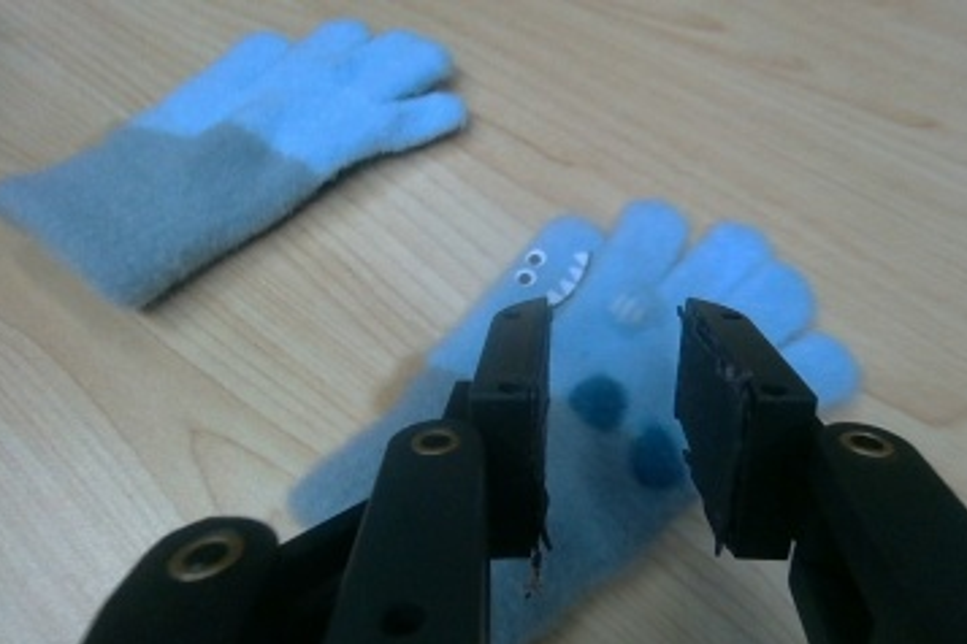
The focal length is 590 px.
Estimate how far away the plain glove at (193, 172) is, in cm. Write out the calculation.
True size ≈ 12.5 cm
Endpoints: (55, 251), (425, 41)
Size in the image = √((425 − 55)² + (251 − 41)²) = 425 px
Distance = focal length × true size / size in the image = 590 × 12.5 / 425 = 17.4 cm
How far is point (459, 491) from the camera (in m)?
0.063
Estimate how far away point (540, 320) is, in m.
0.097
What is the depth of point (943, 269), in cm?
17.4
